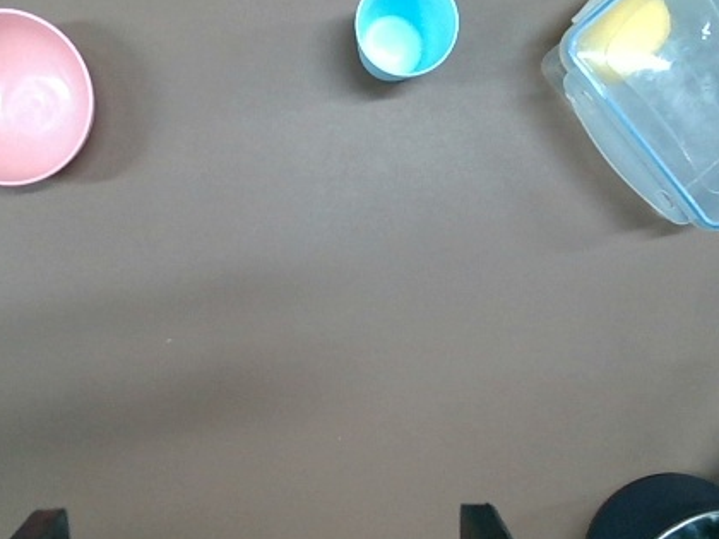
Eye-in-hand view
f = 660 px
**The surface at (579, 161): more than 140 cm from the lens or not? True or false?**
False.

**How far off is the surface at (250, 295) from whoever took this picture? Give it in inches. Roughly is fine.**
Roughly 23 in.

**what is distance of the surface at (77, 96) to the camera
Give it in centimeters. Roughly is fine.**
The depth is 53 cm.

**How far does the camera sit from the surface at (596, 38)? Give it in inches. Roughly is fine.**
Somewhere near 21 in.

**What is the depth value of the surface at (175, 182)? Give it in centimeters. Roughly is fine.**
56 cm, roughly.

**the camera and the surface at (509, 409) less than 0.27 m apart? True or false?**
False.

